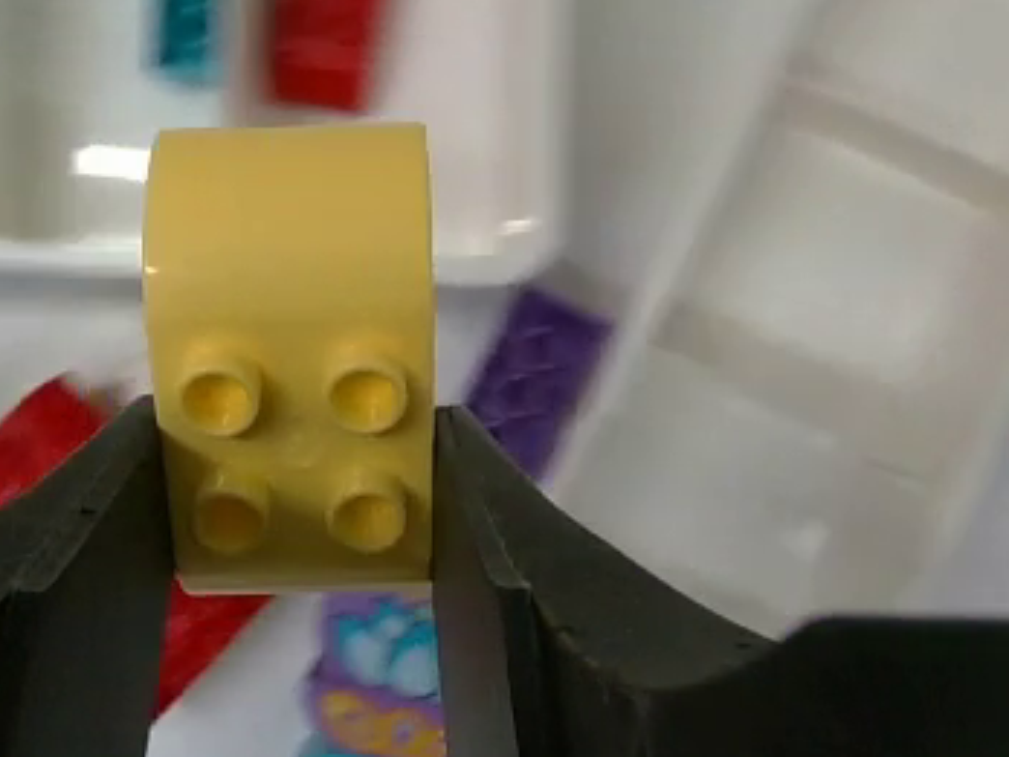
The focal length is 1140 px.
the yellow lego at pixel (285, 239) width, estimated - 0.031 metres
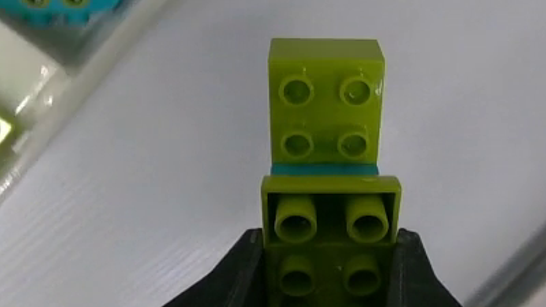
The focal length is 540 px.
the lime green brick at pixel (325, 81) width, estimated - 0.026 metres
